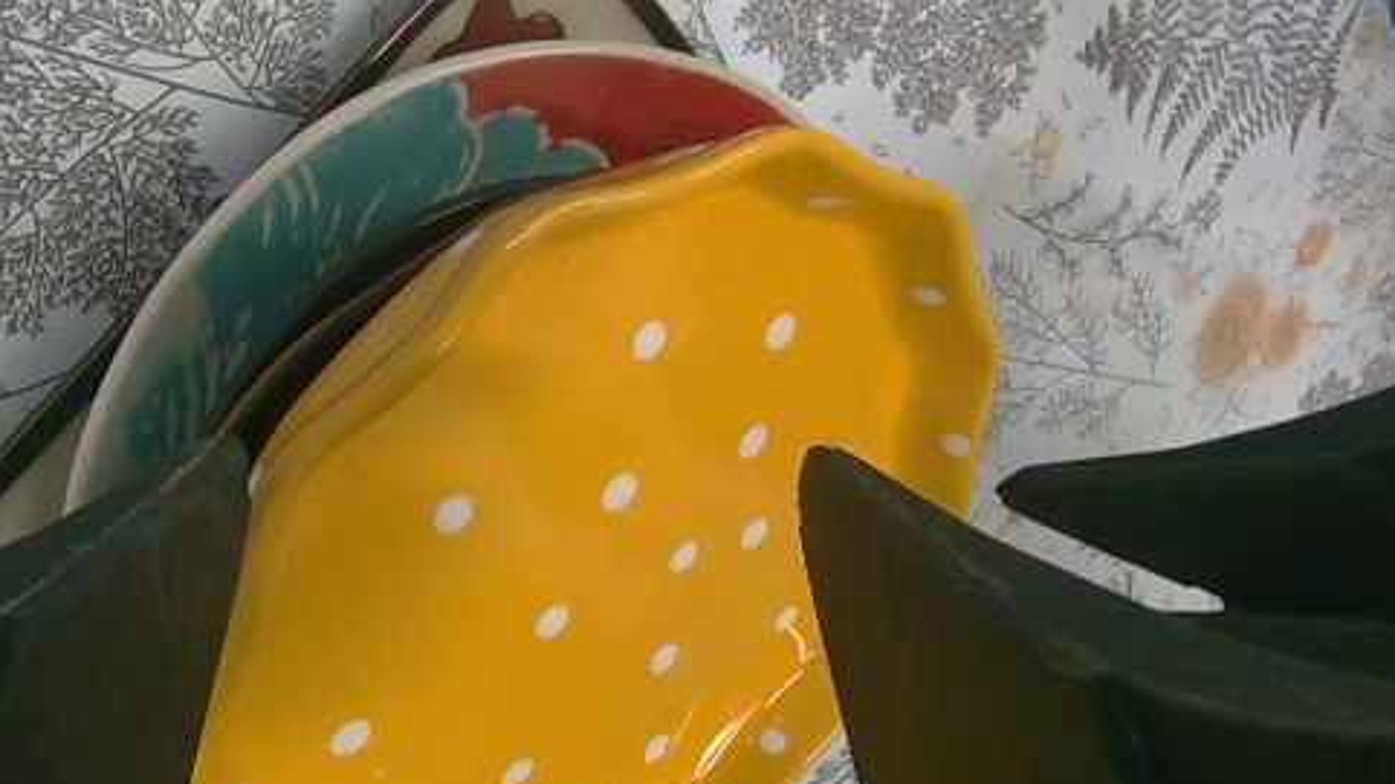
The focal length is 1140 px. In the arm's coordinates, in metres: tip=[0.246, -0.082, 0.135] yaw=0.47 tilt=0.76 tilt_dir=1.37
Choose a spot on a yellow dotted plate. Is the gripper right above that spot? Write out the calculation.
Yellow dotted plate: at (525, 681)
Where the gripper would land: (415, 390)
Gap right in the image ≈ 0.030 m
Gap up in the image ≈ -0.073 m
Image right, in the arm's axes = (cos(yaw), sin(yaw)) = (cos(0.47), sin(0.47)) = (0.892, 0.453)
Image up, in the arm's axes = (-sin(yaw), cos(yaw)) = (-0.453, 0.892)
Move = gap right · image right + gap up · image up = 0.030 · (0.892, 0.453) + (-0.073) · (-0.453, 0.892) = (0.060, -0.052) m
New position = tip + move = (0.246, -0.082) + (0.060, -0.052) = (0.306, -0.134) m
Length of the move = √(0.060² + (-0.052)²) = 0.079 m
Lined up (within 0.02 m)? 0.079 ≥ 0.02, so no
